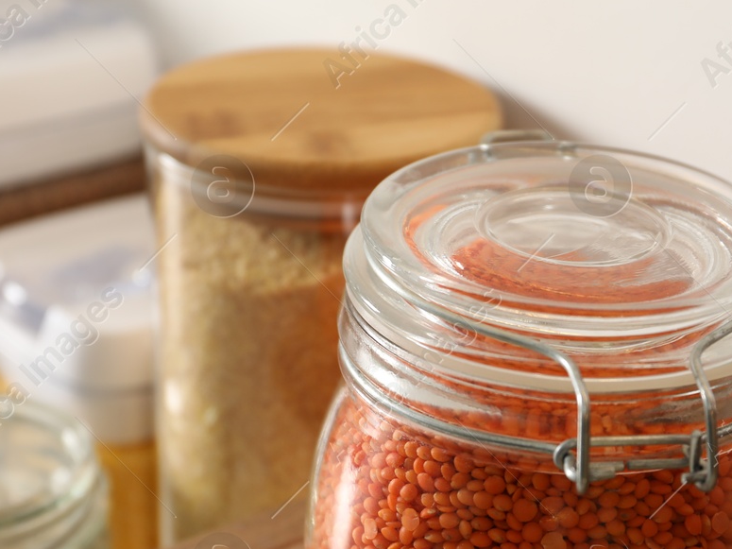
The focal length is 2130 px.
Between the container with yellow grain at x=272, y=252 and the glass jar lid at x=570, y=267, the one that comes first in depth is the glass jar lid.
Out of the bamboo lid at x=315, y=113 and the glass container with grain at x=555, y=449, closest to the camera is the glass container with grain.
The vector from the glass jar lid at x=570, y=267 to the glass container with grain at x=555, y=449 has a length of 4.5 centimeters.
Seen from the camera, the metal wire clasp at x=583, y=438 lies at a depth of 43.8 centimeters.
